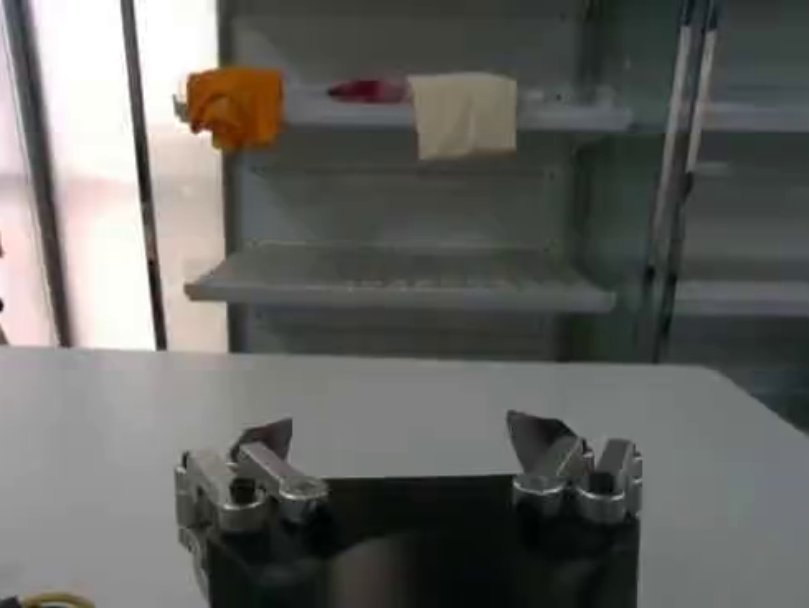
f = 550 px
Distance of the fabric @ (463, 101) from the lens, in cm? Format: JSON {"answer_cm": 104.4}
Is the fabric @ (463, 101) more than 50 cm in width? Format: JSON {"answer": false}
